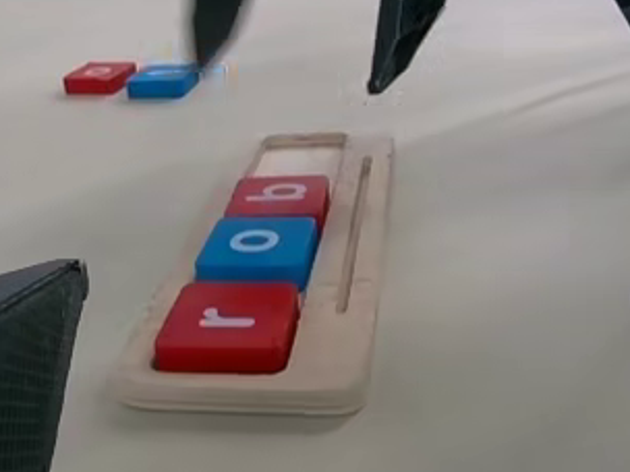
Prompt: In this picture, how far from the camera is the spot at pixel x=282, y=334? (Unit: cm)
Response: 18.6 cm.

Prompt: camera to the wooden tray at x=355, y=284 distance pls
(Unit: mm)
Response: 211 mm.

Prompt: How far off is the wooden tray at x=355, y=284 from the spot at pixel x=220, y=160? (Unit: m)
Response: 0.109 m.

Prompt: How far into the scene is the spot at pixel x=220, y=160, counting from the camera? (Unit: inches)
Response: 11.8 in.

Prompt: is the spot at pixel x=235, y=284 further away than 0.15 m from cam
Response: Yes.

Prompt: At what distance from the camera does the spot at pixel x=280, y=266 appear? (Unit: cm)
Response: 21.2 cm.

